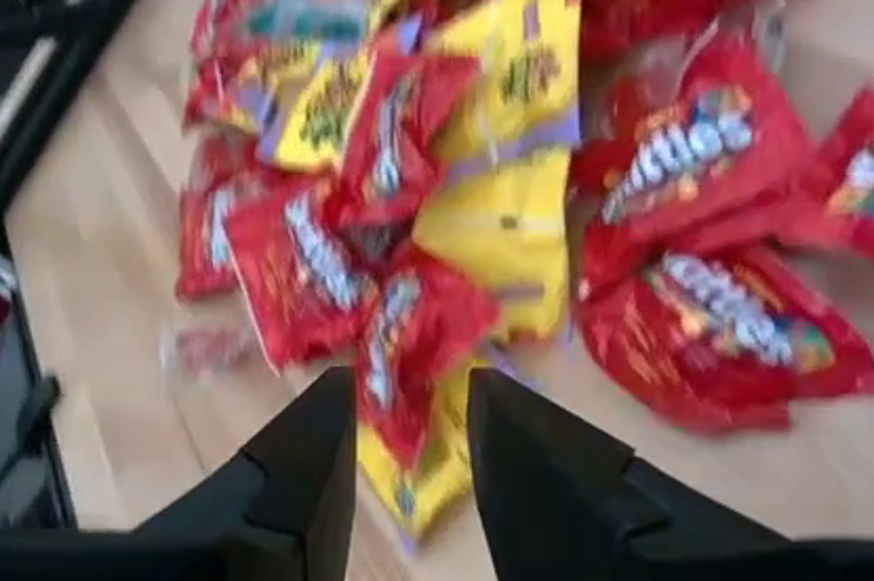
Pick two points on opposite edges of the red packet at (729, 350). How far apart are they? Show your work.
Actual size: about 5.2 cm
Edge pixels: (697, 257), (756, 426)
Apparent size = sqrt((756 - 697)^2 + (426 - 257)^2) = 179 px
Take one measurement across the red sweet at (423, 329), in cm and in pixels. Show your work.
Actual size: about 7.0 cm
Edge pixels: (371, 425), (456, 270)
Apparent size = sqrt((456 - 371)^2 + (425 - 270)^2) = 177 px
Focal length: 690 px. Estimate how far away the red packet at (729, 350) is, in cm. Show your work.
Depth = focal length * actual size / apparent size = 690 * 5.2 / 179 = 20.0 cm
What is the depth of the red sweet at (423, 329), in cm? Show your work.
Depth = focal length * actual size / apparent size = 690 * 7.0 / 177 = 27.3 cm
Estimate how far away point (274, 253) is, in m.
0.314
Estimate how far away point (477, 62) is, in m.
0.257
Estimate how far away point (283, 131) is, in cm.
34.6
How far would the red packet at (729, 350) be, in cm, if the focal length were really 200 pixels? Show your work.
Depth = focal length * actual size / apparent size = 200 * 5.2 / 179 = 5.8 cm
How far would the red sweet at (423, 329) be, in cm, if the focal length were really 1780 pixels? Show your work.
Depth = focal length * actual size / apparent size = 1780 * 7.0 / 177 = 70.4 cm
